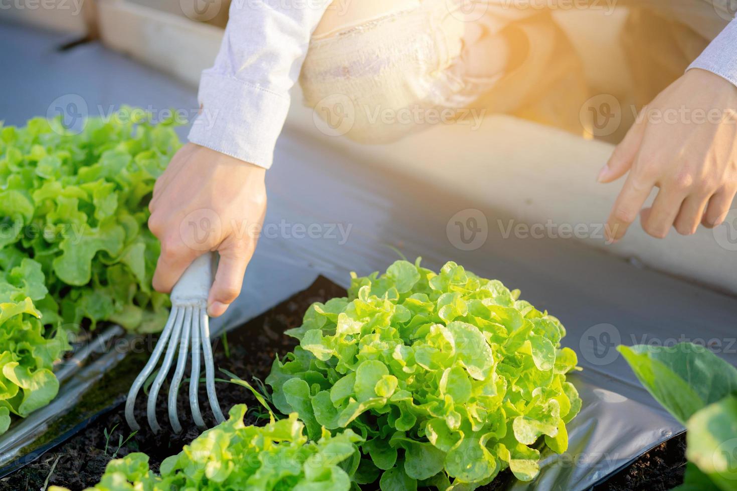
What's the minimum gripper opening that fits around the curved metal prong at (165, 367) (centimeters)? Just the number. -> 0.7
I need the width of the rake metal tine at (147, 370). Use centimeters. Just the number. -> 0.7
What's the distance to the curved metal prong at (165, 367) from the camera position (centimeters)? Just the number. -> 83.0
